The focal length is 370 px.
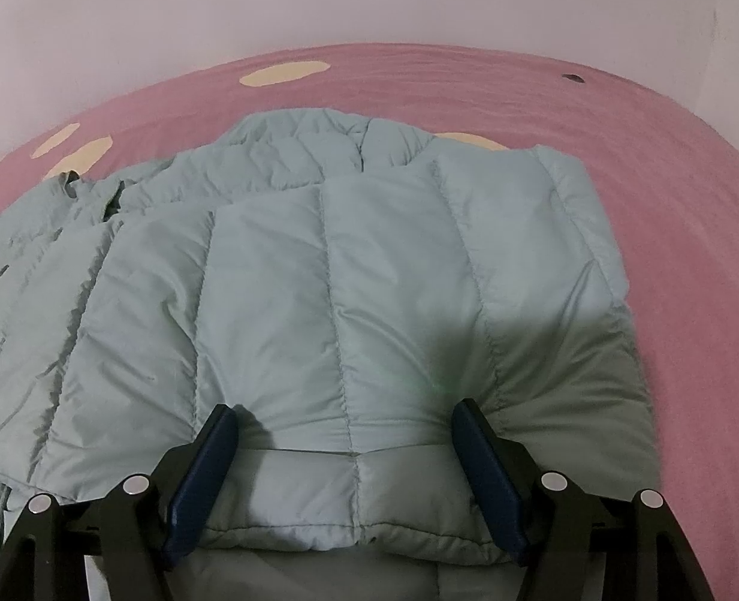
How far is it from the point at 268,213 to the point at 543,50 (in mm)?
594

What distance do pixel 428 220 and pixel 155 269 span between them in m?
0.123

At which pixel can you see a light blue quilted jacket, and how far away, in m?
[281, 287], 0.135 m

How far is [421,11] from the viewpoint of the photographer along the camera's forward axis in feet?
1.452

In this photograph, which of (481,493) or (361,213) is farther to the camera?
(361,213)

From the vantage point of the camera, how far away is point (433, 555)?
3.10 inches

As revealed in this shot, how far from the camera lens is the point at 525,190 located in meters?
0.161

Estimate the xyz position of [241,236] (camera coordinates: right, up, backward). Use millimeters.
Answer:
(-56, 29, -157)

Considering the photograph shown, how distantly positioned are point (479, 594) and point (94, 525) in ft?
0.315

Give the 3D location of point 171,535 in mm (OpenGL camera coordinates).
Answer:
(-39, -47, -56)

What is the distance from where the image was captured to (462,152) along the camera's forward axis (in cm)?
18.4

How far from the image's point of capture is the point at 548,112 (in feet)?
0.928

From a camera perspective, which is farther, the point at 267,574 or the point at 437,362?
the point at 437,362

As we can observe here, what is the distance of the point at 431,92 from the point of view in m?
0.302

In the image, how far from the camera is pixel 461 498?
0.088 meters

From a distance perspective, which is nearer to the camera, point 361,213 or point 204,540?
point 204,540

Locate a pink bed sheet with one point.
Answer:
(700, 275)

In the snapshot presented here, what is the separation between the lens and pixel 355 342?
0.387ft

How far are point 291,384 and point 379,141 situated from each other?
156 mm
